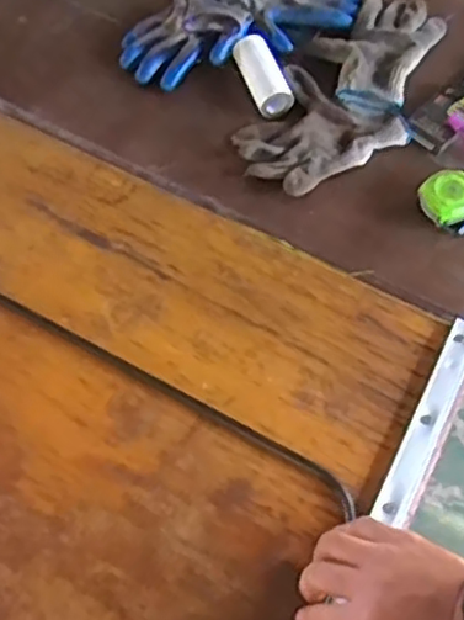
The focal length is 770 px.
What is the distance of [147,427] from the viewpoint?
0.704 meters

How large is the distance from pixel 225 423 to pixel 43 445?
0.164m

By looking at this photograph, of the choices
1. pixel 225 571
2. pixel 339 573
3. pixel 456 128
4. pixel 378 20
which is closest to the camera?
pixel 339 573

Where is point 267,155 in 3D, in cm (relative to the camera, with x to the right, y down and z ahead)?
(3.9, -16.7, 83.3)

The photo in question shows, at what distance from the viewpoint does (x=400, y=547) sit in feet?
1.903

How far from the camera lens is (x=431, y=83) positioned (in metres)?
0.913

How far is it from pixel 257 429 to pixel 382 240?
24.5 cm

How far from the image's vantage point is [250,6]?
3.172ft

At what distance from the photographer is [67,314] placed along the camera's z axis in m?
0.756

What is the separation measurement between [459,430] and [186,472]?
93.4 cm

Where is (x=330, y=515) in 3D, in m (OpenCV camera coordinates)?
(0.085, 0.177, 0.674)

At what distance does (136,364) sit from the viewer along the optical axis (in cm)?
73.6

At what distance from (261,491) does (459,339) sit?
0.788ft

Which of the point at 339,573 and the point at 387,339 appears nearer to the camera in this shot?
the point at 339,573

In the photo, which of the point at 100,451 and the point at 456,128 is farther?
the point at 456,128

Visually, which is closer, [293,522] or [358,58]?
[293,522]

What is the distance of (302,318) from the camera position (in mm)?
765

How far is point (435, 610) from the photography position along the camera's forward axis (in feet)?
1.769

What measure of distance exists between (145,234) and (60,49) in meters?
0.271

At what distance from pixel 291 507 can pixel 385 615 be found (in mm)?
150

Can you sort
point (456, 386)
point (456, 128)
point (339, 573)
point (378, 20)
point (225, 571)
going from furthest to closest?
1. point (378, 20)
2. point (456, 128)
3. point (456, 386)
4. point (225, 571)
5. point (339, 573)

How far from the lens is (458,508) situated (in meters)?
1.437

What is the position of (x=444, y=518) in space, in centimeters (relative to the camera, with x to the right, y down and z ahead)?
(39.0, 38.1, 142.8)
